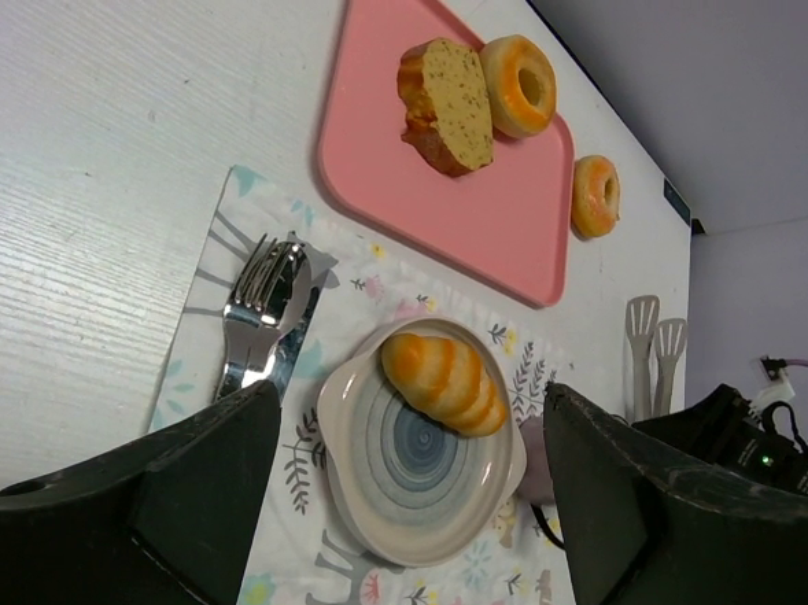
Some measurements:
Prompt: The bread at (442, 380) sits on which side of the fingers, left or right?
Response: I'd say right.

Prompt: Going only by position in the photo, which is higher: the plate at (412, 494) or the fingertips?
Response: In the photo, the fingertips appear higher than the plate at (412, 494).

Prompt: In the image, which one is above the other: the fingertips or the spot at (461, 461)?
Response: In the image, the fingertips are above the spot at (461, 461).

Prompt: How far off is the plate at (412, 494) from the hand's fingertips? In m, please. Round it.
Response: I'd put it at 0.28 m.

